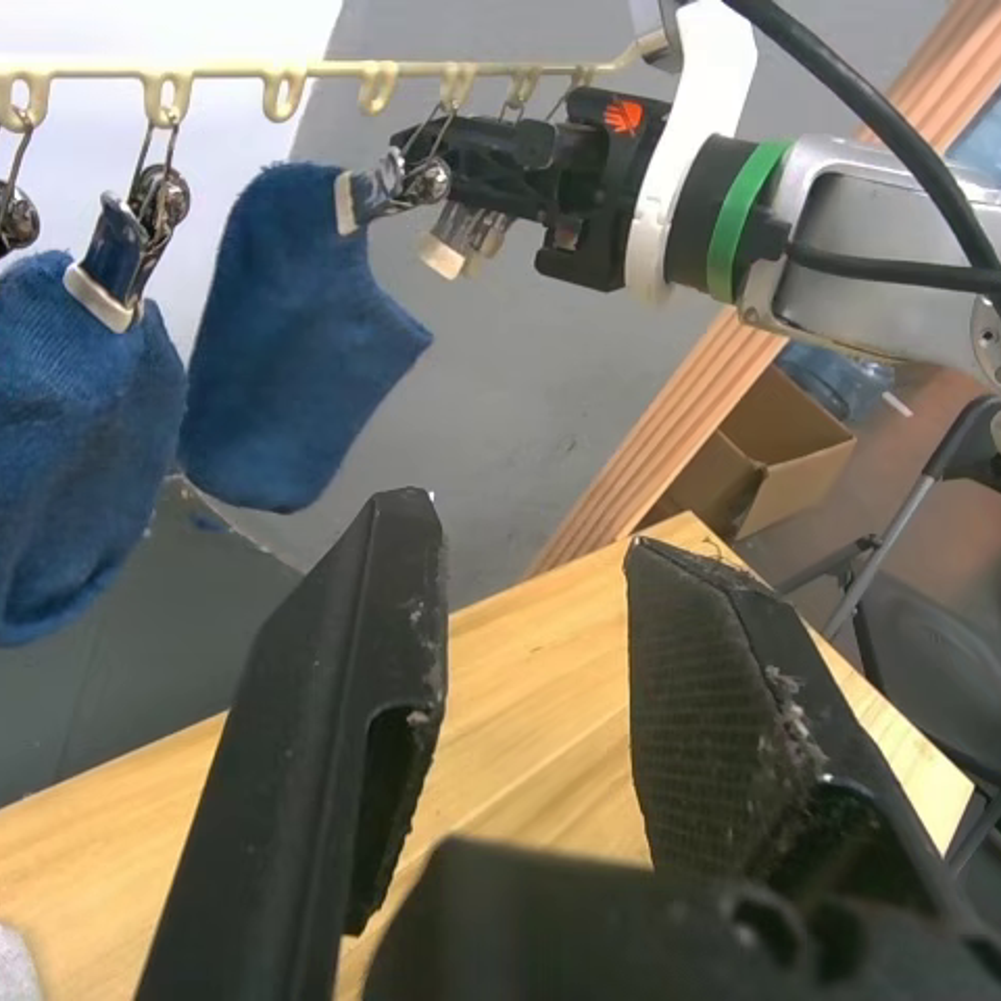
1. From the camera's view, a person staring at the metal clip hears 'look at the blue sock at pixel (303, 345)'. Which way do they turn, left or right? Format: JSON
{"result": "right"}
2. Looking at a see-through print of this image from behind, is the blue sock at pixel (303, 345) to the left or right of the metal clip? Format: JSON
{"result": "left"}
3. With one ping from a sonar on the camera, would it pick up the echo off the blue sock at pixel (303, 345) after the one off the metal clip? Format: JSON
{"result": "yes"}
